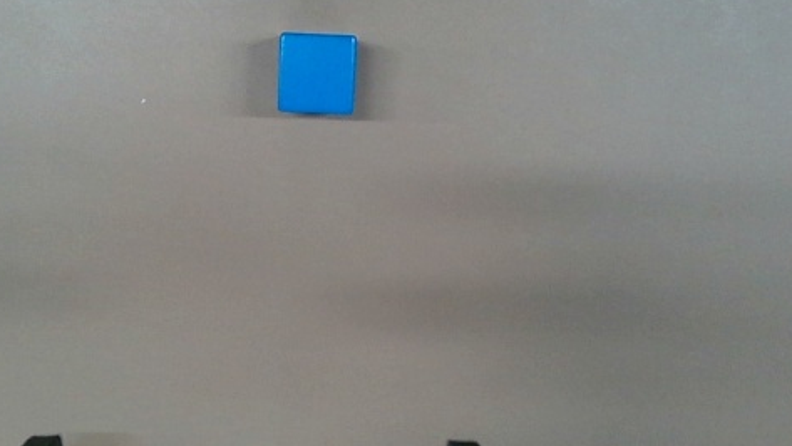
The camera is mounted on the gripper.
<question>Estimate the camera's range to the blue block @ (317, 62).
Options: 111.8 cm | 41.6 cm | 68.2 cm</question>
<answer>41.6 cm</answer>
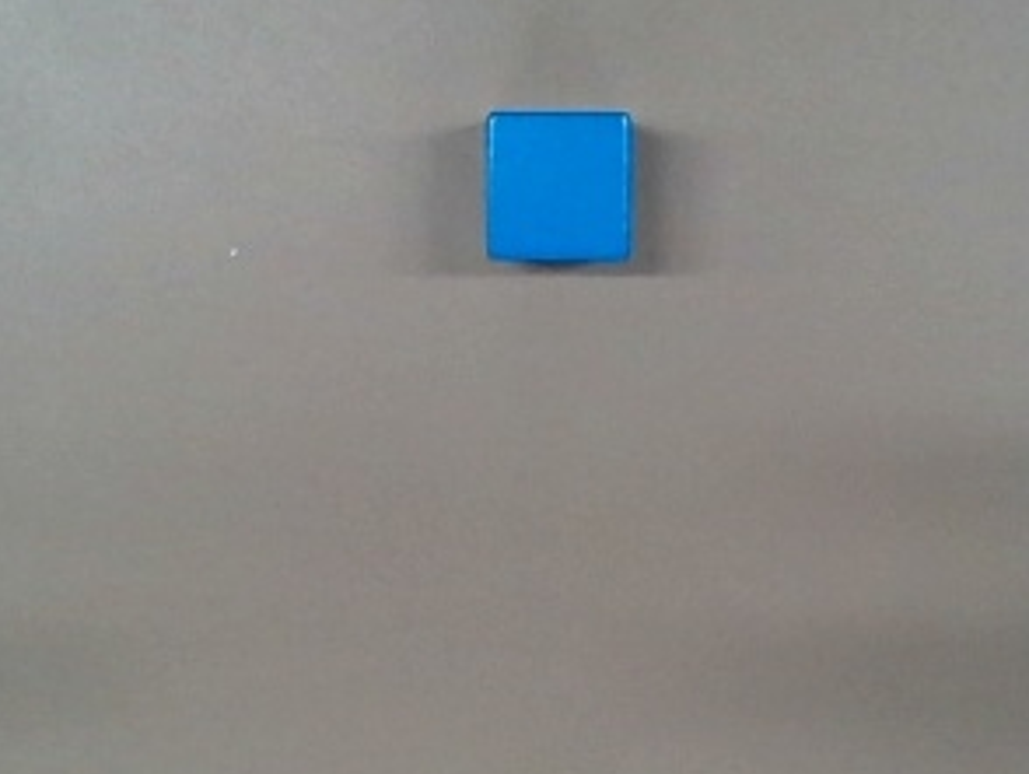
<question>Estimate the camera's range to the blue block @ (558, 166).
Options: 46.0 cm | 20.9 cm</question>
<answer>46.0 cm</answer>
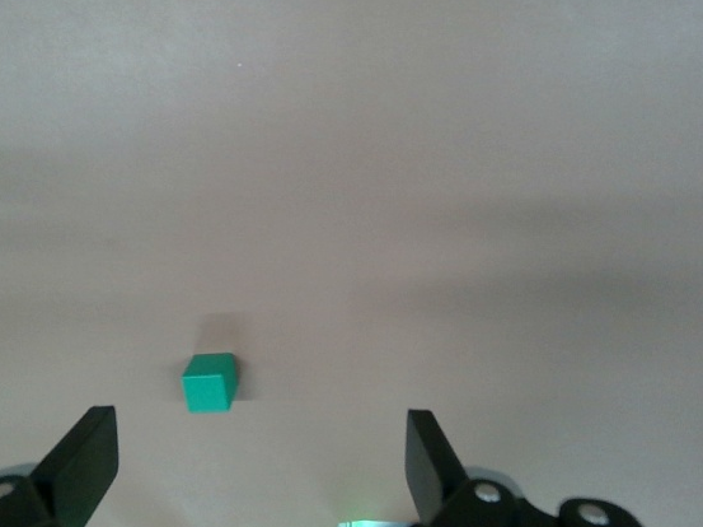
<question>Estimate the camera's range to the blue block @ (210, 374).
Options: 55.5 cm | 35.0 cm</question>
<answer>55.5 cm</answer>
